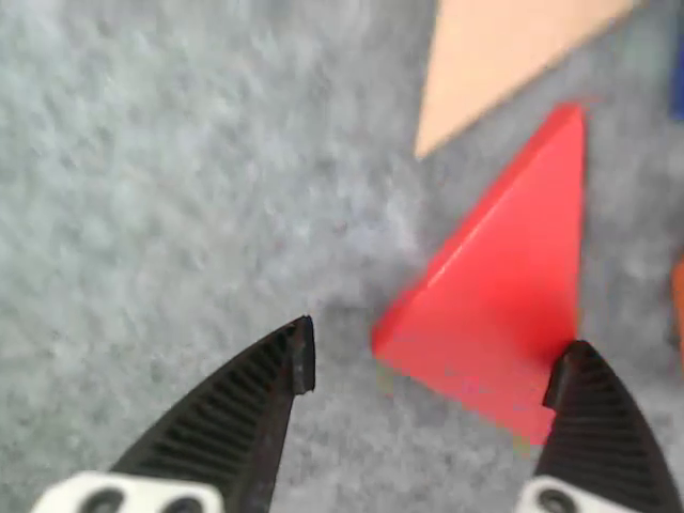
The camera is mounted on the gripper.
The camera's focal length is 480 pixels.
How far away from the viewer does the tan triangle at (501, 52) sit?
=> The tan triangle at (501, 52) sits about 3.5 inches away.
Tell me how far it is between the red triangle at (501, 309) and pixel (395, 251).
=> Somewhere around 1.1 inches.
Let me know the depth of pixel (168, 300).
=> Somewhere near 5.0 inches.
distance camera the red triangle at (501, 309)
=> It's about 4.4 inches away.
For pixel (395, 251) and pixel (461, 481), which is farther from the camera?
=> Pixel (461, 481) is farther.
For this image, is pixel (266, 33) less than 8 inches away from the camera? (Y/N)
=> Y
does pixel (177, 372) exceed 4.3 inches in distance from the camera
(Y/N)
=> Y
Using depth, how far is the tan triangle at (501, 52) from pixel (177, 372)?
=> Around 4.5 inches, point to point.
